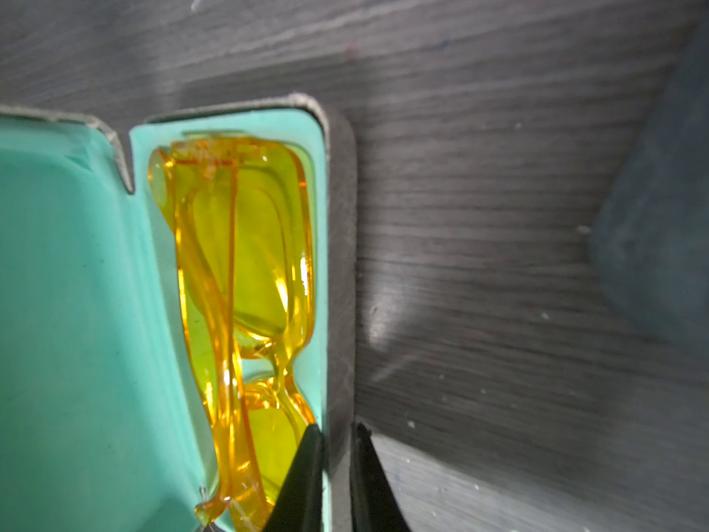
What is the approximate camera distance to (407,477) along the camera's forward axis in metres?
0.103

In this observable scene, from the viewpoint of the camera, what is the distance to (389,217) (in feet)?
0.258

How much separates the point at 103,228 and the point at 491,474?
154 millimetres

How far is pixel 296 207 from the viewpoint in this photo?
0.081 m

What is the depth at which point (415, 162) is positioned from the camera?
0.235 ft

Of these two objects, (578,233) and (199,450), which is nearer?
(578,233)

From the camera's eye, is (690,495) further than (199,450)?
No

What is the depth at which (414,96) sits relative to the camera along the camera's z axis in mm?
67

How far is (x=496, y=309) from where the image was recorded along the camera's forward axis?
0.242 feet

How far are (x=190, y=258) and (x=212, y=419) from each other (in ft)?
0.194

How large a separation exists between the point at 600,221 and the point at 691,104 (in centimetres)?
2.0

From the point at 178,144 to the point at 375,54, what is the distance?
0.061m

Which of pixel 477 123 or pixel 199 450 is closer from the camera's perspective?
pixel 477 123

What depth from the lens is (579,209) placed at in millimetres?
61

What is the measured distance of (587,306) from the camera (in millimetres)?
65

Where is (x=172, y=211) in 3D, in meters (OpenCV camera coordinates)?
(-0.058, -0.016, 0.094)

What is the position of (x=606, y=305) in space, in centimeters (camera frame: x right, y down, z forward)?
(5.3, 0.8, 6.4)

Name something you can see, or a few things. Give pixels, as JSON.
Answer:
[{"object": "yellow glasses", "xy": [250, 258]}]
